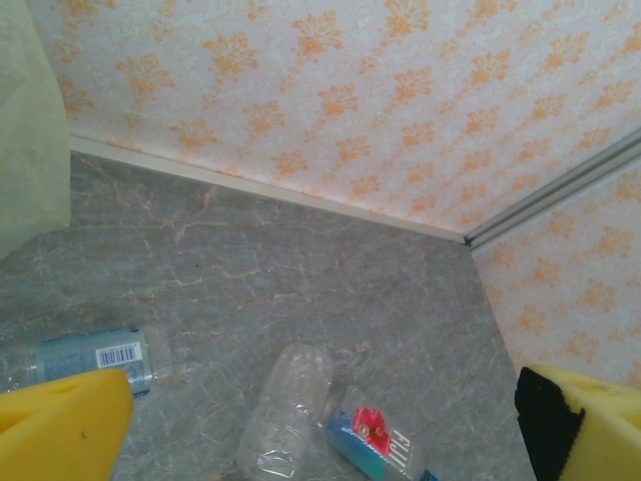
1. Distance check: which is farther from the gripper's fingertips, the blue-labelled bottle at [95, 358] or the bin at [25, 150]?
The blue-labelled bottle.
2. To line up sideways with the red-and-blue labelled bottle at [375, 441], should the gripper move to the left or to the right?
Right.
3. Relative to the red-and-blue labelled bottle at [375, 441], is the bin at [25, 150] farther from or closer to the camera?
Closer.
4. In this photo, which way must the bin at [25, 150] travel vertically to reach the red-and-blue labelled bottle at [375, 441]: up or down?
Down.
